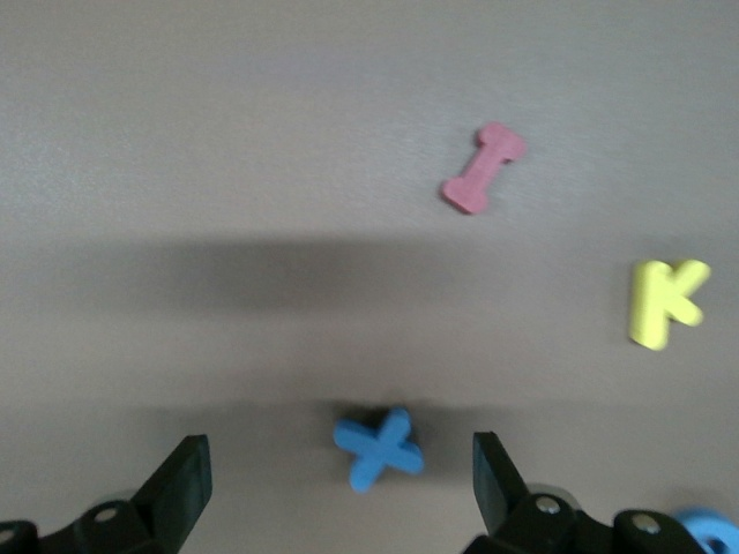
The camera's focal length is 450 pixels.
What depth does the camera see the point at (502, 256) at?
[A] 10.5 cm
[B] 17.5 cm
[B] 17.5 cm

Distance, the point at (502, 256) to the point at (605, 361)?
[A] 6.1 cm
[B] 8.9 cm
[A] 6.1 cm

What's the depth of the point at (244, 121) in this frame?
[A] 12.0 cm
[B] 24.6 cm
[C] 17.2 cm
[C] 17.2 cm

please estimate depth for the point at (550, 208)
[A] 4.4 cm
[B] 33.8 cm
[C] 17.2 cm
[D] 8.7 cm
[C] 17.2 cm

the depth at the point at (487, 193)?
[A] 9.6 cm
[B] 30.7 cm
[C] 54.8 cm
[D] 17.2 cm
[D] 17.2 cm

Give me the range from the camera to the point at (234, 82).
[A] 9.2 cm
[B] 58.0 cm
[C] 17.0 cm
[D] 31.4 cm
[C] 17.0 cm

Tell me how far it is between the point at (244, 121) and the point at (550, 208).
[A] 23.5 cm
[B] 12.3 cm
[B] 12.3 cm

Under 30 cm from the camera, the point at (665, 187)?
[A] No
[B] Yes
[B] Yes

